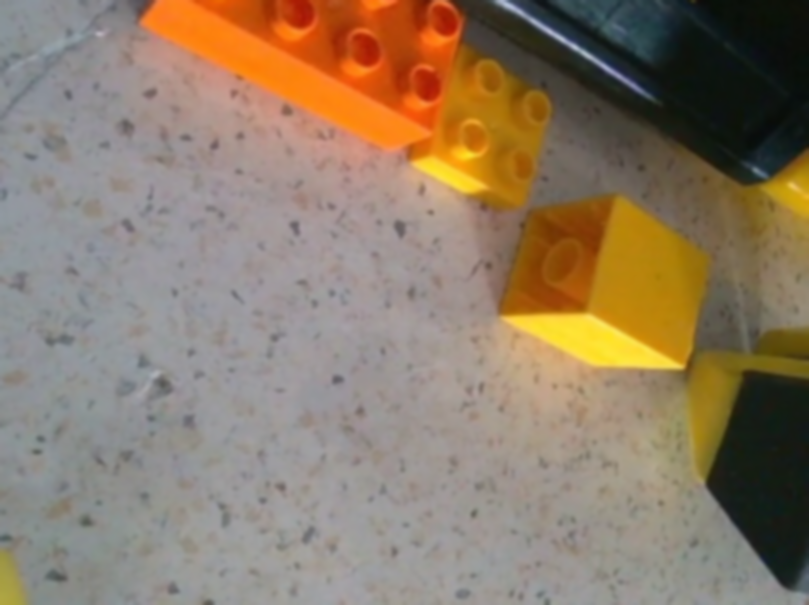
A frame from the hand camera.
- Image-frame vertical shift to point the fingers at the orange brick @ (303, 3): up
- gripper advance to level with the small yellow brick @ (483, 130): 121 millimetres
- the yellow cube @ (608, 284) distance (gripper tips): 112 millimetres
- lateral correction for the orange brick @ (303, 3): left by 23 millimetres
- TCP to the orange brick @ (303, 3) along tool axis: 99 millimetres
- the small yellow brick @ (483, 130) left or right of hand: right
